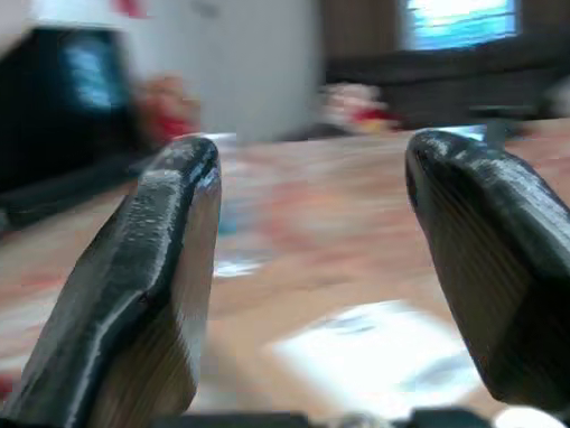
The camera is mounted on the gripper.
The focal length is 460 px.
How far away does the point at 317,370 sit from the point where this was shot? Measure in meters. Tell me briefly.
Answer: 0.290 m from the camera.
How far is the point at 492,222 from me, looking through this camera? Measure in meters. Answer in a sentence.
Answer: I'd estimate 0.064 m.
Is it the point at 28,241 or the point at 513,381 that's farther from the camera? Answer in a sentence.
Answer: I think the point at 28,241.
